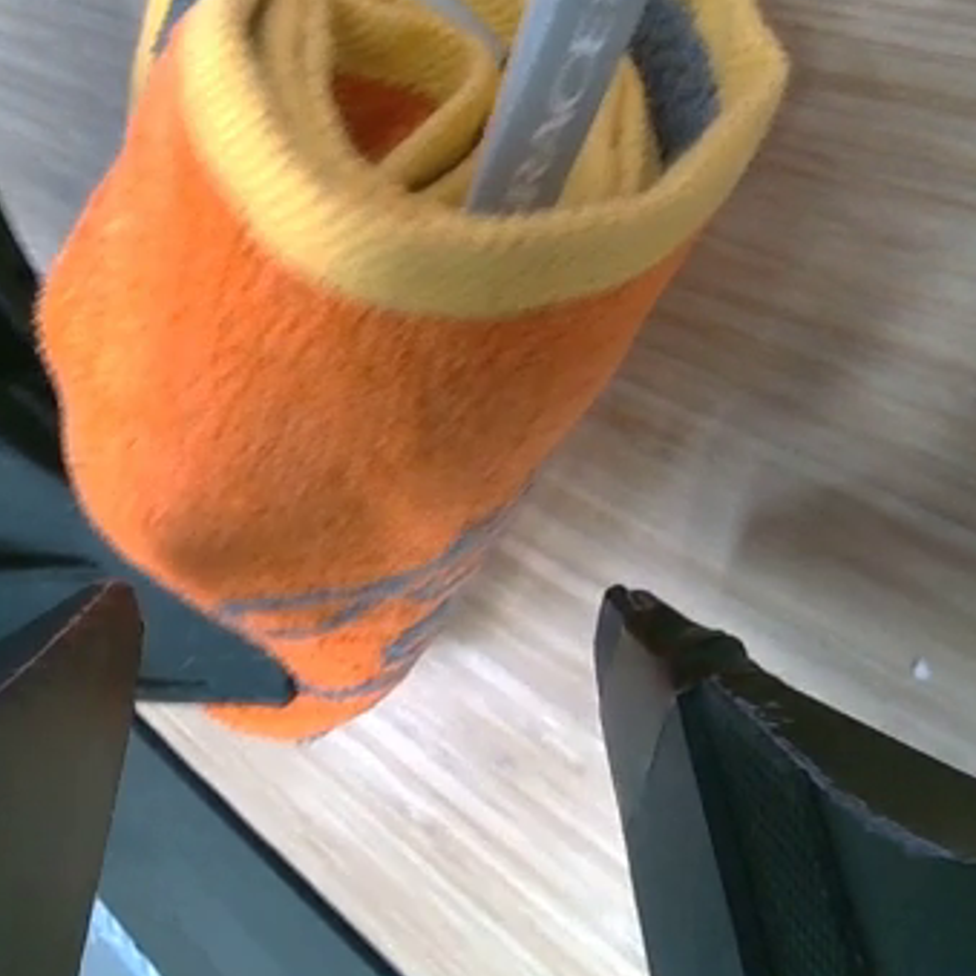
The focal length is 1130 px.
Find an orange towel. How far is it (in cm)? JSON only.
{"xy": [318, 369], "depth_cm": 10.6}
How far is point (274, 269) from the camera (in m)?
0.098
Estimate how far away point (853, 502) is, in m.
0.133
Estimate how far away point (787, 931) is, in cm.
8.3
